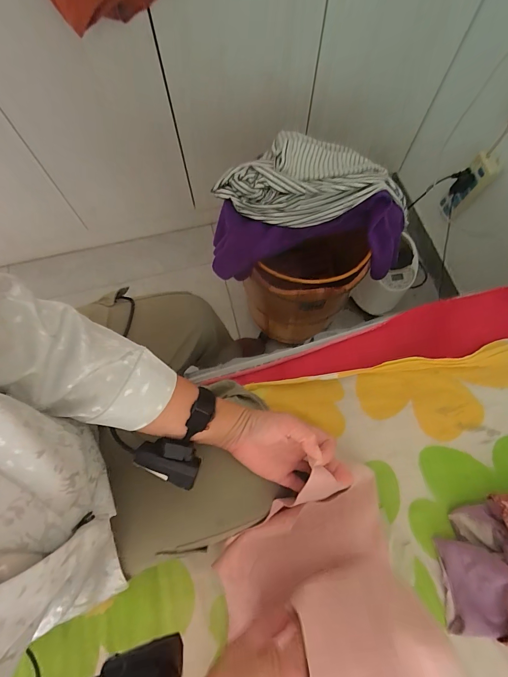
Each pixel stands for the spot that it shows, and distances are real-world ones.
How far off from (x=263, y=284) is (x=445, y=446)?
1.546ft

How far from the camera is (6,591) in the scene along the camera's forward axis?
19.7 centimetres

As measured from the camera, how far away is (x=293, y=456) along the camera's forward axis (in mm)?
400

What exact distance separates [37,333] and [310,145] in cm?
63.0

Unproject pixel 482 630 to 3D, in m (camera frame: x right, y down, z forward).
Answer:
(0.309, 0.394, 0.450)

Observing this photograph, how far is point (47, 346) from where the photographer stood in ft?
0.854

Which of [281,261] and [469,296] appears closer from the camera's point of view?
[469,296]

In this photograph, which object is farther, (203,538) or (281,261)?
(281,261)

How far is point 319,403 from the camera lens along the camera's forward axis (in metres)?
0.576

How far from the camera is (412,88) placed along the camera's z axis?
945 millimetres

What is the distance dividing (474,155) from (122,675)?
1.139 metres

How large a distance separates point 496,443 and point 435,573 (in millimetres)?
221

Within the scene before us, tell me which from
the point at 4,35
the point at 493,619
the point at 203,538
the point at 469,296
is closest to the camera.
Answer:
the point at 203,538

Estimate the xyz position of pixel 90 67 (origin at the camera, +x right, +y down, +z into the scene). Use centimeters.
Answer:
(-35.8, -59.4, 72.9)

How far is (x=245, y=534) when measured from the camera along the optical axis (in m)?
0.445

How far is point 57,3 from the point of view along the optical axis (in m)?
0.661

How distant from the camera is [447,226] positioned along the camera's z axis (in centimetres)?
100.3

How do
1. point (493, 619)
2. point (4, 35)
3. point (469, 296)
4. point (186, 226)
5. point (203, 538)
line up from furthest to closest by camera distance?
point (186, 226)
point (4, 35)
point (469, 296)
point (493, 619)
point (203, 538)

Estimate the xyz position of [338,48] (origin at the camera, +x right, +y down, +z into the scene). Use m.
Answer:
(0.206, -0.708, 0.814)

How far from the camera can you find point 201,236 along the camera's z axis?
1.280 metres

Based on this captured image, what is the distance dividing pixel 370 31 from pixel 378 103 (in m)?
0.189

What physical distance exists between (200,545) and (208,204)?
1.044 metres
